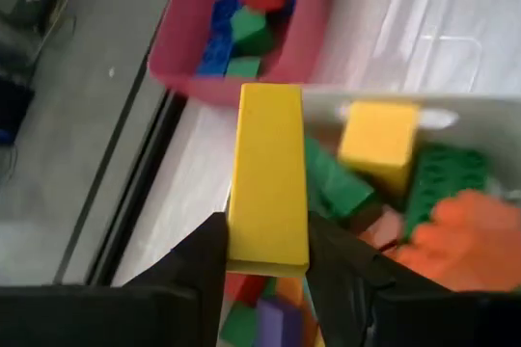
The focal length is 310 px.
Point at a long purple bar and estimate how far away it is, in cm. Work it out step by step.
Location: (279, 314)
Endpoints: (258, 322), (302, 322)
Size in pixels = 302 − 258 = 44 px
Actual size ≈ 2.4 cm
Depth = focal length × actual size ÷ size in pixels = 310 × 2.4 ÷ 44 = 16.9 cm
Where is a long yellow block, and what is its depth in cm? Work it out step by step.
Location: (268, 210)
Endpoints: (232, 179), (305, 180)
Size in pixels = √((305 − 232)² + (180 − 179)²) = 73 px
Actual size ≈ 2.3 cm
Depth = focal length × actual size ÷ size in pixels = 310 × 2.3 ÷ 73 = 9.8 cm
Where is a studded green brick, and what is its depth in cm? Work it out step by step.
Location: (251, 34)
Endpoints: (232, 37), (266, 26)
Size in pixels = √((266 − 232)² + (37 − 26)²) = 36 px
Actual size ≈ 3.1 cm
Depth = focal length × actual size ÷ size in pixels = 310 × 3.1 ÷ 36 = 26.7 cm
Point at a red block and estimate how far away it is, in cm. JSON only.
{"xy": [244, 285], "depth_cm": 18.0}
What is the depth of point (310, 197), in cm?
16.9
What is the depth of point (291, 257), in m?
0.090
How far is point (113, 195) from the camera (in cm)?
162.6
